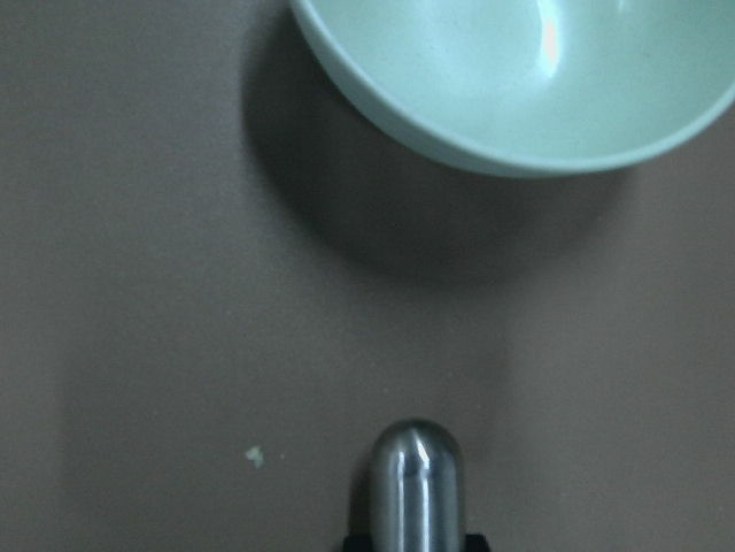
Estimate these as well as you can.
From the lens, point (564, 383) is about 17.5 cm away.
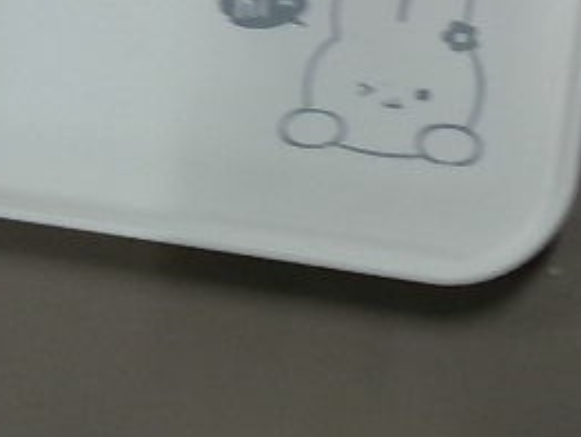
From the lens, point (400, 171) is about 29.2 cm away.
